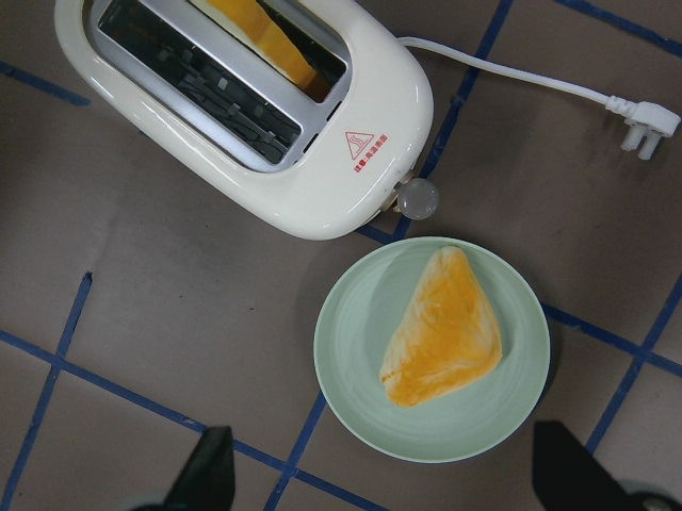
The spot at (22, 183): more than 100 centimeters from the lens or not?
no
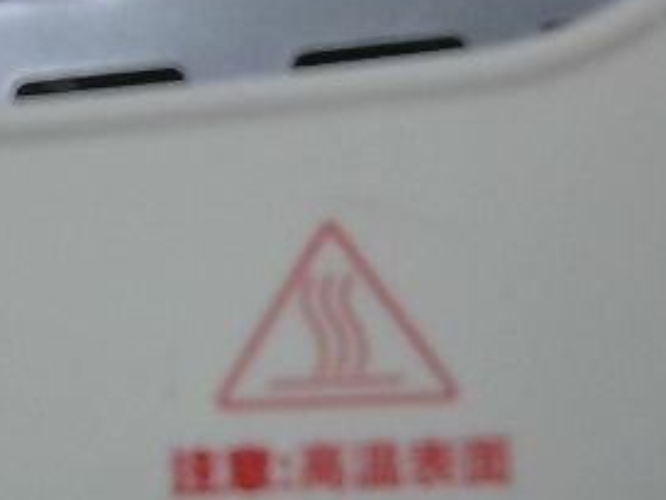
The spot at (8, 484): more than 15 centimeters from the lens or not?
no
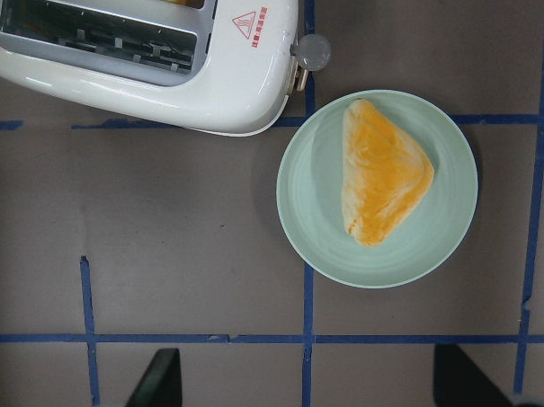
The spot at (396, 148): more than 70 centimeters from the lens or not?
no
